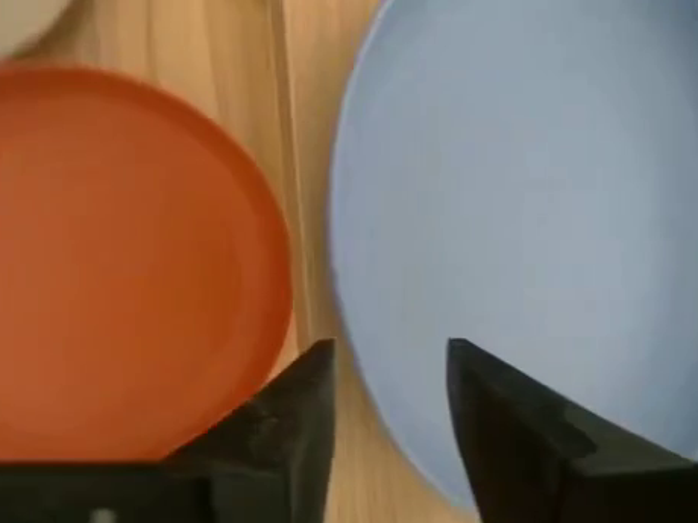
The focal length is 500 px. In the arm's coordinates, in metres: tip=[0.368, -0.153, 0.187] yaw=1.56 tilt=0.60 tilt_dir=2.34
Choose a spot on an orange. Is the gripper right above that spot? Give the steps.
Orange: pixel (67, 263)
Spot straight below the gripper: (230, 320)
Error right in the picture ≈ -0.079 m
Error up in the picture ≈ 0.028 m
Picture right, in the arm's axes = (cos(yaw), sin(yaw)) = (cos(1.56), sin(1.56)) = (0.011, 1.000)
Picture up, in the arm's axes = (-sin(yaw), cos(yaw)) = (-1.000, 0.011)
Move = error right × picture right + error up × picture up = -0.079 × (0.011, 1.000) + 0.028 × (-1.000, 0.011) = (-0.029, -0.079) m
Target = tip + move = (0.368, -0.153) + (-0.029, -0.079) = (0.339, -0.232) m
Distance to move = √((-0.029)² + (-0.079)²) = 0.084 m
Lined up (within 0.02 m)? 0.084 ≥ 0.02, so no
